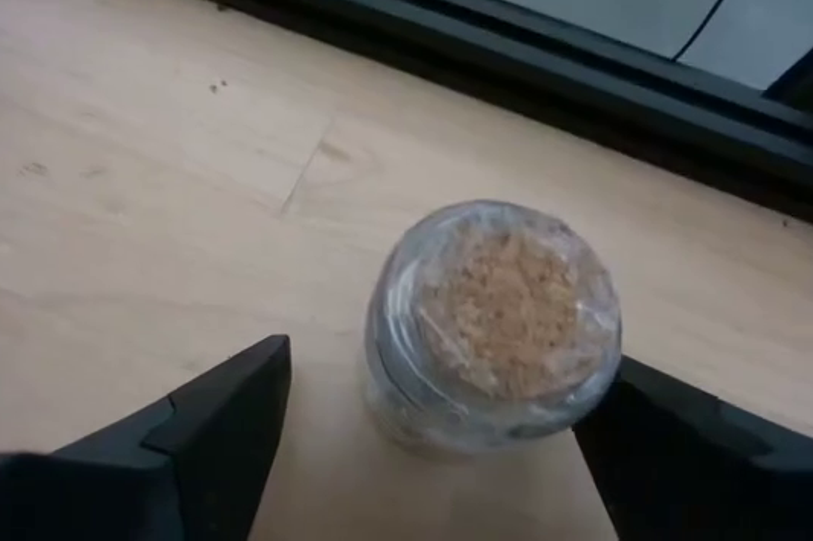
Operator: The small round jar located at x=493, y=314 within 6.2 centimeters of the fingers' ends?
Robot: Yes
